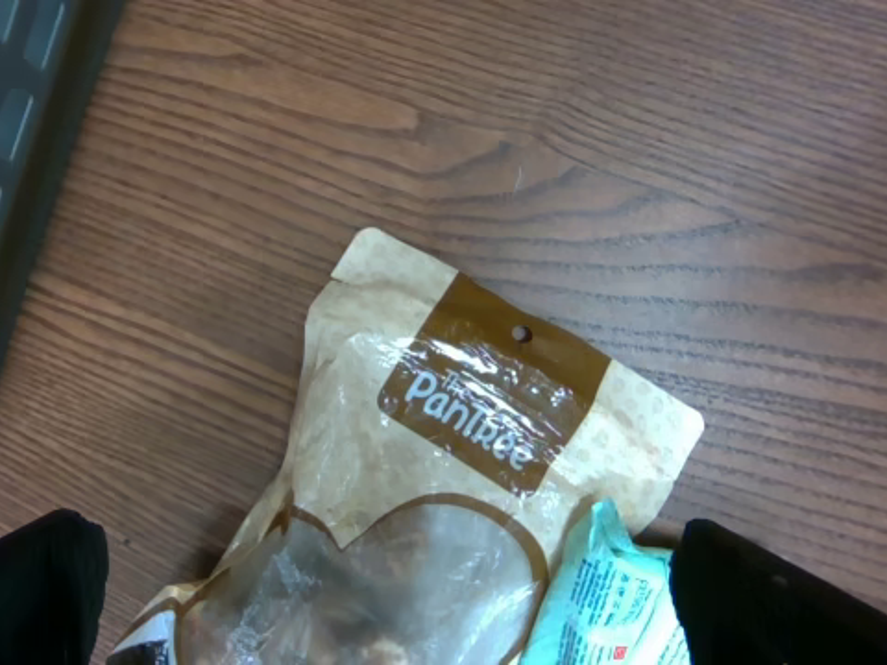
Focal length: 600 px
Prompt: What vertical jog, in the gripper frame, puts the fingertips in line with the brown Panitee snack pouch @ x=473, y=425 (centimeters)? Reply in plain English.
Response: It's 5.7cm down.

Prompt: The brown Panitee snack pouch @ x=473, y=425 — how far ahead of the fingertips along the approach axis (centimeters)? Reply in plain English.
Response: It's 11.6cm.

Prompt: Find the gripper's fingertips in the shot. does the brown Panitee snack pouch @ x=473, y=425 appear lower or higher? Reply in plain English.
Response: The brown Panitee snack pouch @ x=473, y=425 is higher in the shot.

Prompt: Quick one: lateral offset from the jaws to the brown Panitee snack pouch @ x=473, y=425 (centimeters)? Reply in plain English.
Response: Looks like 3.5cm to the right.

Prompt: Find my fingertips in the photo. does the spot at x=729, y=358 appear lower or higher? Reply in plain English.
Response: In the photo, the spot at x=729, y=358 appears higher than the fingertips.

